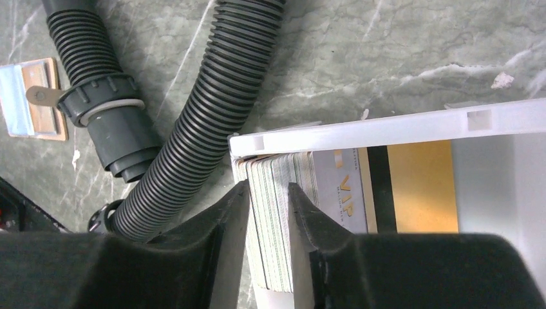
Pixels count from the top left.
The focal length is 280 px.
### What is the depth value of the spot at x=489, y=211?
6.5 in

### Estimate the distance that separates the spot at x=203, y=204 and the spot at x=489, y=211.
8.9 in

### How far apart, point to point, are the spot at x=418, y=191 and the spot at x=138, y=284?
6.6 in

### From the camera's point of view, is the spot at x=418, y=191 or the spot at x=138, y=284 farther away?
The spot at x=418, y=191

### If you stretched a string from the spot at x=127, y=51 straight to the spot at x=294, y=65, how long would it be?
7.4 in

